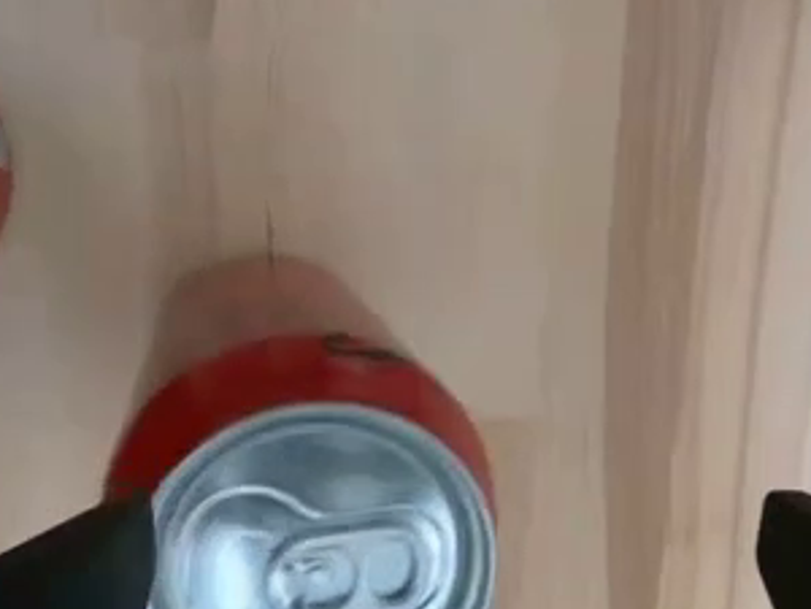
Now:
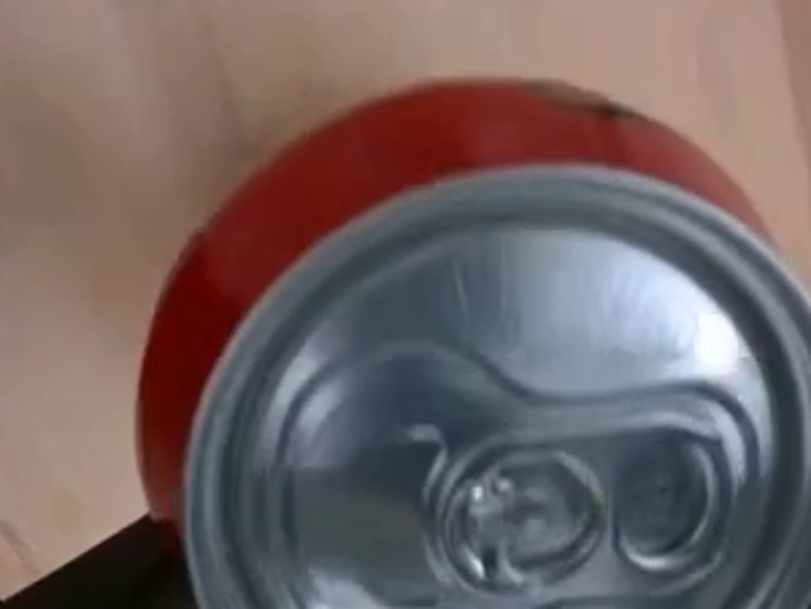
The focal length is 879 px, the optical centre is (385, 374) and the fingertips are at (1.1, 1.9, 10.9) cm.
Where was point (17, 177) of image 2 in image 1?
[38, 211]
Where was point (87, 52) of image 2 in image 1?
[119, 145]
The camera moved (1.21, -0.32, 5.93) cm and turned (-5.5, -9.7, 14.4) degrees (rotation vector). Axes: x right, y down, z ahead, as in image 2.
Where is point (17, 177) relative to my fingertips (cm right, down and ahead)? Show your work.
In image 1: (38, 211)
Lens distortion: small
Without the rotation = (38, 211) rotated by (5.5, 9.7, -14.4) degrees = (157, 205)
Shift in x = 157 - 17 = 140 px
Pixels from centre = 157 - 385 = -228 px
Depth = (focal length * move right - pixels from centre * move ahead) / shift = (879 * 1.21 - (-228) * 5.93) / 140 = (1063.59 - (-1352.04)) / 140 = 2415.63 / 140 = 17.3 cm
Right of the camera = (x - centre x) * depth / focal length = (17 - 385) * 17.3 / 879 = -7.2 cm
Down from the camera = (y - centre y) * depth / focal length = (177 - 374) * 17.3 / 879 = -3.9 cm
From the fingertips = (right, down, depth) - fingertips = (-7.2, -3.9, 17.3) - (1.1, 1.9, 10.9) = (-8.3, -5.8, 6.4) cm
Would closing now pinch that exact spot? no
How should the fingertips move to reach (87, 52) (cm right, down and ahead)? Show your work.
In image 1: (119, 145)
Lens distortion: small
Without the rotation = (119, 145) rotated by (5.5, 9.7, -14.4) degrees = (211, 119)
Shift in x = 211 - 87 = 124 px
Pixels from centre = 211 - 385 = -174 px
Depth = (focal length * move right - pixels from centre * move ahead) / shift = (879 * 1.21 - (-174) * 5.93) / 124 = (1063.59 - (-1031.82)) / 124 = 2095.41 / 124 = 16.9 cm
Right of the camera = (x - centre x) * depth / focal length = (87 - 385) * 16.9 / 879 = -5.7 cm
Down from the camera = (y - centre y) * depth / focal length = (52 - 374) * 16.9 / 879 = -6.2 cm
From the fingertips = (right, down, depth) - fingertips = (-5.7, -6.2, 16.9) - (1.1, 1.9, 10.9) = (-6.8, -8.1, 6.0) cm
Would closing now pinch that exact spot? no
